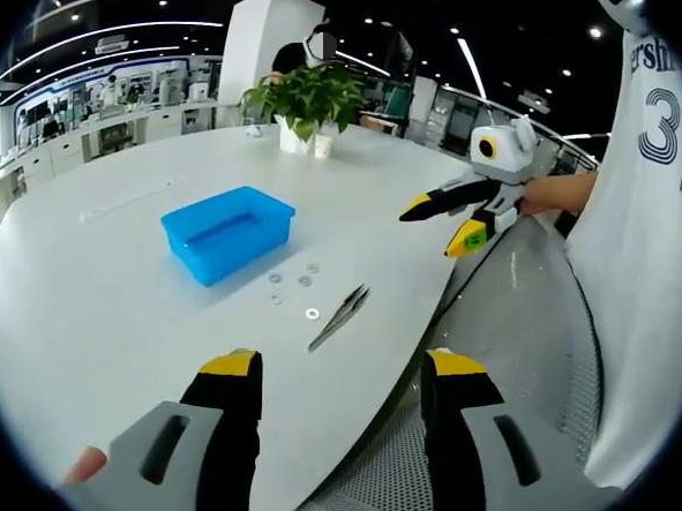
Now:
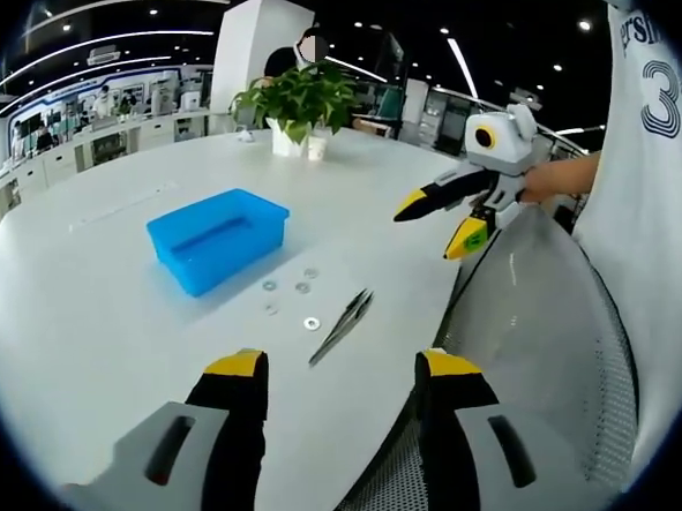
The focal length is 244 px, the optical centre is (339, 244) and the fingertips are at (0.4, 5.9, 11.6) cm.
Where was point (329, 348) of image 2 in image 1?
[327, 336]
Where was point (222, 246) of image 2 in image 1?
[232, 241]
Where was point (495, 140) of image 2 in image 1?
[497, 151]
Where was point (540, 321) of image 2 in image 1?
[525, 323]
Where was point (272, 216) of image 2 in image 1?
[279, 213]
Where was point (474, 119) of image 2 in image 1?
[479, 130]
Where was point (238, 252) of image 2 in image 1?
[247, 246]
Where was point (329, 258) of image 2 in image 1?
[332, 255]
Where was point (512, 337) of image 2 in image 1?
[501, 335]
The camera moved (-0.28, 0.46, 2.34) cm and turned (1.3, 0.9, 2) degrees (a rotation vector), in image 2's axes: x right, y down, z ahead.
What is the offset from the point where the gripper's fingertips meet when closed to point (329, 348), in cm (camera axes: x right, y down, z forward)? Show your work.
Same point in image 1: (327, 336)
Lens distortion: small
Corrected for the turn = (327, 336) rotated by (-1.3, -0.9, -2) degrees = (326, 343)
Shift in y = 343 − 348 = -5 px, too small to triangulate
Depth ≈ 21.5 cm
Right of the camera ≈ -0.9 cm
Down from the camera ≈ 9.9 cm
From the fingertips = (right, down, depth) − fingertips = (-0.9, 9.9, 21.5) − (0.4, 5.9, 11.6) = (-1.3, 4.0, 9.9) cm
Would the fingertips close on that exact spot? no
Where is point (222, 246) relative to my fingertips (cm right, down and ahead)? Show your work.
Same point in image 1: (232, 241)
Lens distortion: small
Corrected for the turn = (232, 241) rotated by (-1.3, -0.9, -2) degrees = (227, 250)
Shift in x = 227 − 222 = 5 px, too small to triangulate
Depth ≈ 23.8 cm
Right of the camera ≈ -12.4 cm
Down from the camera ≈ 0.2 cm
From the fingertips = (right, down, depth) − fingertips = (-12.4, 0.2, 23.8) − (0.4, 5.9, 11.6) = (-12.8, -5.7, 12.2) cm
Would the fingertips close on that exact spot? no
